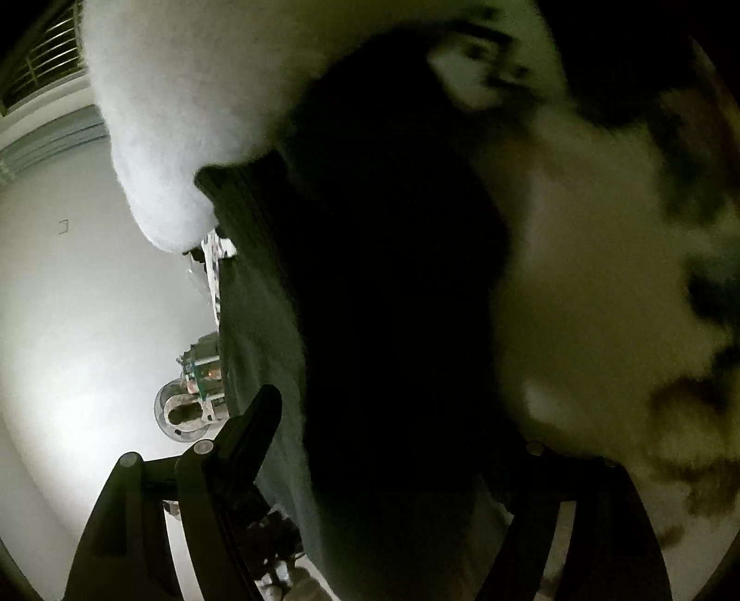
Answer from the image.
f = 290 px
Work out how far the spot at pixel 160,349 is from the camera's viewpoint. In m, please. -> The depth is 1.46m.
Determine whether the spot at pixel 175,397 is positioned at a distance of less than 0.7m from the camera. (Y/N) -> N
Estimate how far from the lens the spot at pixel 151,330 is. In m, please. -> Maybe 1.42m.
